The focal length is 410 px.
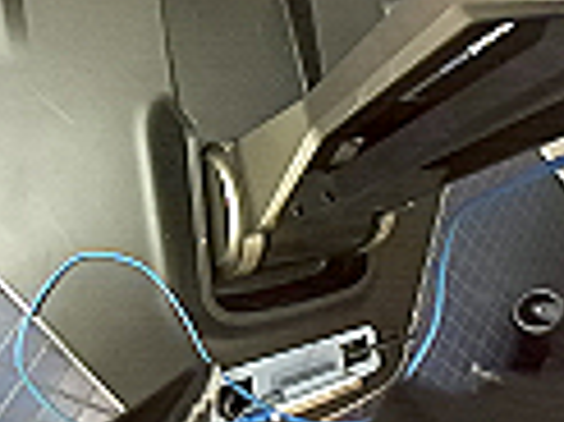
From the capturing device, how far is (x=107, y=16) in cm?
38.0

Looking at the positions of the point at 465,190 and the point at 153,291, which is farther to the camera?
the point at 465,190

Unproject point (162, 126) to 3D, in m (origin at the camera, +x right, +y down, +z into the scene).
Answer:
(-0.111, -0.079, 0.377)

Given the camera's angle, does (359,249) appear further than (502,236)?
No

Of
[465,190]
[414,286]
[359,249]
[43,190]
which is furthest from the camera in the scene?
[465,190]

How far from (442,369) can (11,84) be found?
1104mm

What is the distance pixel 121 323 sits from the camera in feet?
1.147

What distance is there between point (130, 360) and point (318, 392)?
0.183m

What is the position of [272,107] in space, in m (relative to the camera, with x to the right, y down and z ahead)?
(-0.012, -0.122, 0.490)

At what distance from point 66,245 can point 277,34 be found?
35.4cm

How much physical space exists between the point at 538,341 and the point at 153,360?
1.297 m

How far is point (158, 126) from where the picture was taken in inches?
14.94

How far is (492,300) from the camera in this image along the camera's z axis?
3.873 feet

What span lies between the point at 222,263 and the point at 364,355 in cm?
22.3

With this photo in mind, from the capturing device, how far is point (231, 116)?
460mm

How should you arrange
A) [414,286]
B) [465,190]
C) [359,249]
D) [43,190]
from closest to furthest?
[43,190] < [359,249] < [414,286] < [465,190]

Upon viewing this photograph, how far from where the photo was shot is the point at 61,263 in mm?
332

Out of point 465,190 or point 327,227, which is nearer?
point 327,227

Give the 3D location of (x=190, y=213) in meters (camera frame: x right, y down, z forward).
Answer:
(-0.082, 0.002, 0.362)

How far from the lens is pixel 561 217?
137.2 cm

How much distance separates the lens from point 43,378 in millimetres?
587

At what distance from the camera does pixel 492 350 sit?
1174 millimetres

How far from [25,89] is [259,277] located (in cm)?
29.0
